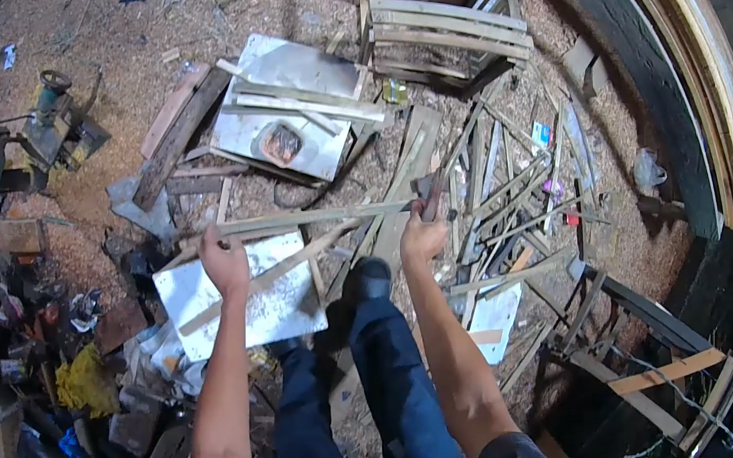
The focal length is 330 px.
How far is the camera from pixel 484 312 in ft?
3.62

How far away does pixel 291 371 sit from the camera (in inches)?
33.86

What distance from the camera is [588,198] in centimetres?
116.7

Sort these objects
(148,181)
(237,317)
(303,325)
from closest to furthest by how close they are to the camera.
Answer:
(237,317)
(303,325)
(148,181)

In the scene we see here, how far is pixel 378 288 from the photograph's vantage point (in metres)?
0.94

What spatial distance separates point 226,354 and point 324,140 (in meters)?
0.56

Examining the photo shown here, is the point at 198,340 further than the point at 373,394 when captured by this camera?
No

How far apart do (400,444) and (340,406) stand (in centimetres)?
67.3

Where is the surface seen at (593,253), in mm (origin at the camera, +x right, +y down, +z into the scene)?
(1039, 84, 1212)

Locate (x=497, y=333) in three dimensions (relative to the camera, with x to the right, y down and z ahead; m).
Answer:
(0.506, 0.382, 1.119)

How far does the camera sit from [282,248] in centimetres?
65.0

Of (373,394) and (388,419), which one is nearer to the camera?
(388,419)

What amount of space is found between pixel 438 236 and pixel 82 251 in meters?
1.15

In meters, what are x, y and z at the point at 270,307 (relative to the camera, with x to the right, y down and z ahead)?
(-0.204, 0.169, 0.661)

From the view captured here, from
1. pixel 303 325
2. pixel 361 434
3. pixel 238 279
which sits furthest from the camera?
pixel 361 434

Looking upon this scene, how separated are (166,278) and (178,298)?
0.164 feet

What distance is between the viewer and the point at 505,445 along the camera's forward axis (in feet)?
0.77

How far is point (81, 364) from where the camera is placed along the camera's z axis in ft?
2.43

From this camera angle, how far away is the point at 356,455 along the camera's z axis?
1177mm

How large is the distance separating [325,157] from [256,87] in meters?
0.25

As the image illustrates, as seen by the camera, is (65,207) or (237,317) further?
(65,207)

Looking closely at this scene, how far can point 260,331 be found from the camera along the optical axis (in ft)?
2.18

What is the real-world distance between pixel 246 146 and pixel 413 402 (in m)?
0.68
